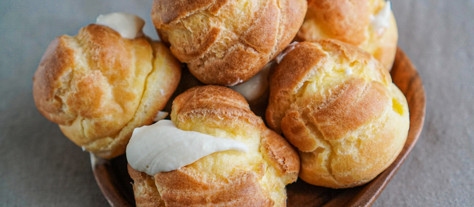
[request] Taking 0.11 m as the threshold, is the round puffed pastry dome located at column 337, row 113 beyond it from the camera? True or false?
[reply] True.
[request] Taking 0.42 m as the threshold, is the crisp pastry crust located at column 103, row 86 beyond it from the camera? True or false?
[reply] False.
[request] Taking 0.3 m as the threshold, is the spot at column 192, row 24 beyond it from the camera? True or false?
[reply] False.
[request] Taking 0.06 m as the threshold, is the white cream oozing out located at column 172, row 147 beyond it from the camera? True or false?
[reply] True.
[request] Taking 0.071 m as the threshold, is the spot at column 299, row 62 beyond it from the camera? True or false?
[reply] True.
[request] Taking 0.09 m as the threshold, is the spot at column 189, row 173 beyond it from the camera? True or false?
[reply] True.
